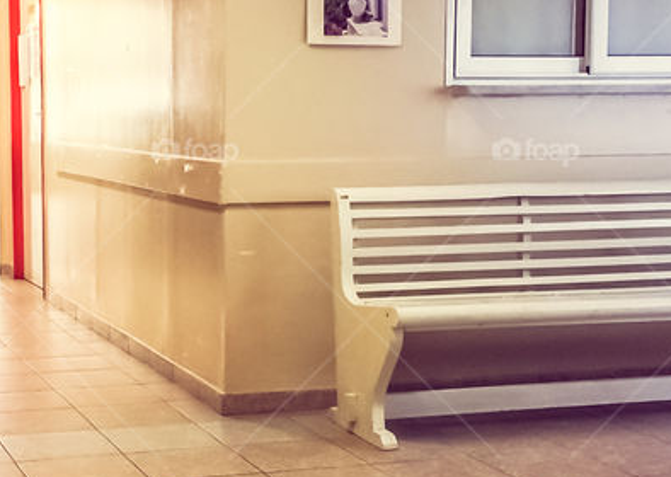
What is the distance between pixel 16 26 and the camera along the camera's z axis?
847 cm

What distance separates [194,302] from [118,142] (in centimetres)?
123

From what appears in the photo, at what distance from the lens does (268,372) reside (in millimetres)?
5094

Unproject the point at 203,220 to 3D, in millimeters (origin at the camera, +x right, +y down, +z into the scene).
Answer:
(-513, -69, 5172)

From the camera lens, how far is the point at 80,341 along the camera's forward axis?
6.43 metres

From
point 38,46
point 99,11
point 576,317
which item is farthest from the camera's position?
point 38,46

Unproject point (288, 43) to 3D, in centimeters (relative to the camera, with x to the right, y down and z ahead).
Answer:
(-18, -73, 500)

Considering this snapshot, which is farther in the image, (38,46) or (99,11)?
(38,46)

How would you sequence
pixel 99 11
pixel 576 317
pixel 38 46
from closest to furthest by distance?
pixel 576 317 < pixel 99 11 < pixel 38 46

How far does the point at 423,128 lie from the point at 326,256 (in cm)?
62

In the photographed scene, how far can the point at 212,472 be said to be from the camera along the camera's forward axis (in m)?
4.27

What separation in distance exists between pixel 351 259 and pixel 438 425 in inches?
27.2

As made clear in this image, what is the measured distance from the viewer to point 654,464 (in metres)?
4.59

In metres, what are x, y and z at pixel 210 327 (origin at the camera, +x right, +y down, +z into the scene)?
(-0.48, 0.35, 5.16)

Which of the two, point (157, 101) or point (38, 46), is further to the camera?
point (38, 46)

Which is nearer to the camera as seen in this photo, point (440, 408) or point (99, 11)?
point (440, 408)

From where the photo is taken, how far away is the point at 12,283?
8.37m

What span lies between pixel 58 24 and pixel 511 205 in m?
3.11

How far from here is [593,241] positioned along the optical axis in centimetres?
535

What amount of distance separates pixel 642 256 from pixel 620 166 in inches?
14.7

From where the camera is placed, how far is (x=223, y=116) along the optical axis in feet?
16.2

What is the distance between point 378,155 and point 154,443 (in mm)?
1412

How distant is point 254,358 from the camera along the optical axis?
16.6 ft
